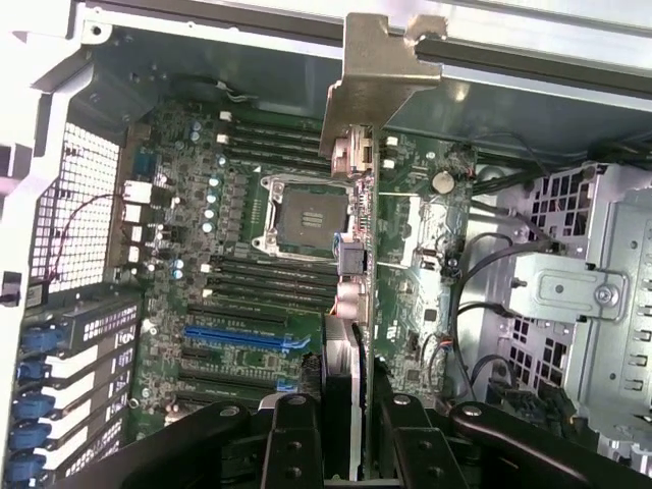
I'd like to know the distance between the CPU socket @ (309, 208) and the silver bracket @ (555, 289). -> My estimate is 8.2 inches.
So how long's the silver bracket @ (555, 289)? -> It measures roughly 3.3 inches.
Could you tell me the width of the silver bracket @ (555, 289)? -> Probably around 1.9 inches.
Compute the depth of the silver bracket @ (555, 289) in camera coordinates. -> Looks like 11.6 inches.
